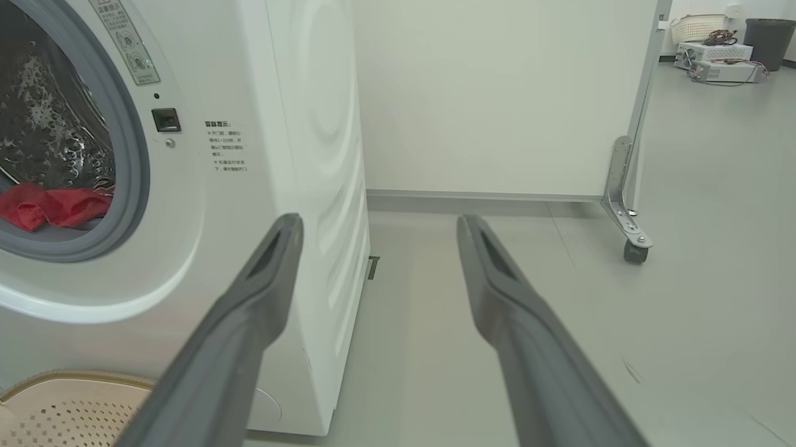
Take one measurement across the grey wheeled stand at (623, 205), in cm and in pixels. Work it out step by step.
Actual size: about 26.5 cm
Edge pixels: (613, 147), (633, 261)
Size in pixels = sqrt((633 - 613)^2 + (261 - 147)^2) = 116 px
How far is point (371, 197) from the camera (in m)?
1.157
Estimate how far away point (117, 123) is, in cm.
35.4
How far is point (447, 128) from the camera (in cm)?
93.4
